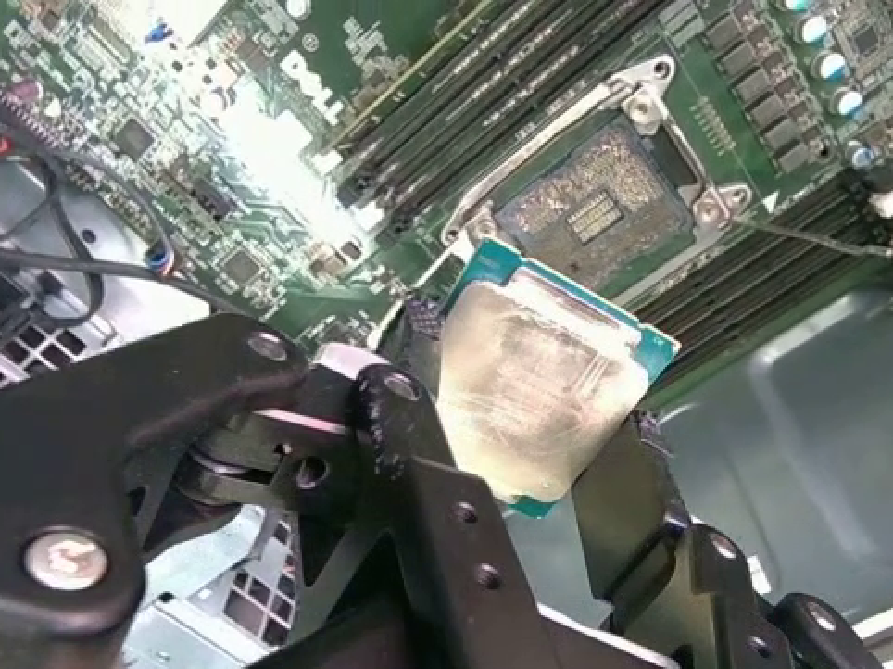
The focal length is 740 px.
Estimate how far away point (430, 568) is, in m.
0.076
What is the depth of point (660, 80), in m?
0.252
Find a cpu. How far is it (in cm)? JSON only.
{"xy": [543, 397], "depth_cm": 14.7}
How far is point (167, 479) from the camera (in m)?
0.090
